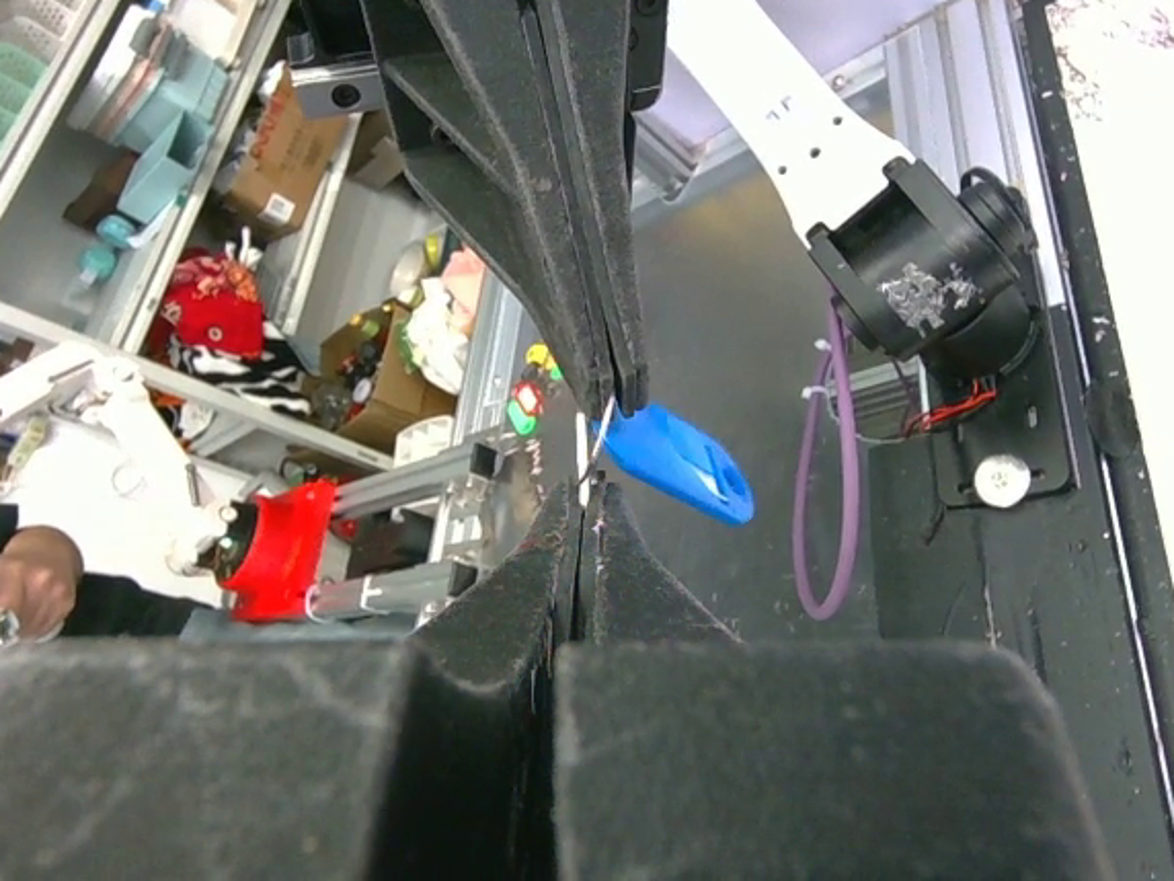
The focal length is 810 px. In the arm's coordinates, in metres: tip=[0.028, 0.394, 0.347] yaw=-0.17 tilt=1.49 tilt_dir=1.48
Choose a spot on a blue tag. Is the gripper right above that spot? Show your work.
Blue tag: pixel (676, 465)
Spot straight below the gripper: (1099, 744)
Offset right in the image ≈ 0.016 m (as if seen from straight overhead; perspective puts the point's pixel left of the landing spot)
Offset up in the image ≈ 0.004 m
Image right, in the arm's axes = (cos(yaw), sin(yaw)) = (cos(-0.17), sin(-0.17)) = (0.986, -0.169)
Image up, in the arm's axes = (-sin(yaw), cos(yaw)) = (0.169, 0.986)
Move = offset right * image right + offset up * image up = 0.016 * (0.986, -0.169) + 0.004 * (0.169, 0.986) = (0.016, 0.001) m
Target = tip + move = (0.028, 0.394) + (0.016, 0.001) = (0.044, 0.395) m
Length of the move = sqrt(0.016^2 + 0.001^2) = 0.016 m
Lined up (within 0.02 m)? 0.016 < 0.02, so yes
